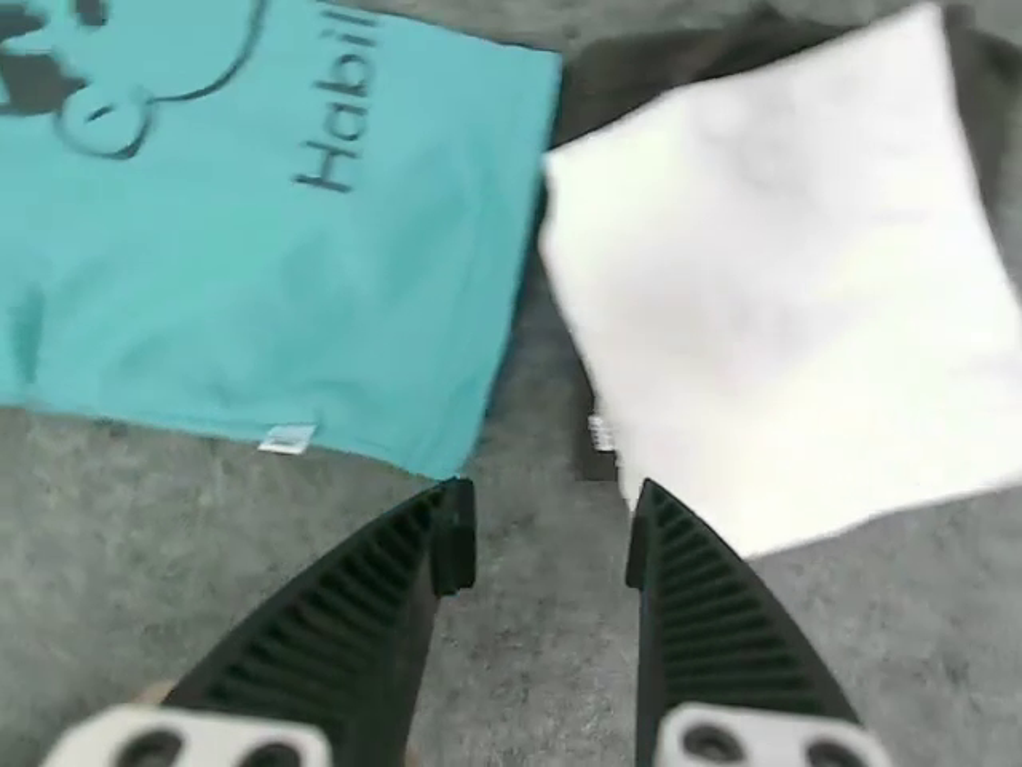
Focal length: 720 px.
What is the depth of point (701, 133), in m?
0.243
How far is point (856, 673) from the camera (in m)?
0.302
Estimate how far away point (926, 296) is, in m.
0.267
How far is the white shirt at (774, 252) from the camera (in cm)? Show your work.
Real size ≈ 16.0 cm
Edges: (726, 78), (851, 526)
Apparent size = √((851 - 726)² + (526 - 78)²) = 465 px
Depth = focal length × real size / apparent size = 720 × 16.0 / 465 = 24.8 cm
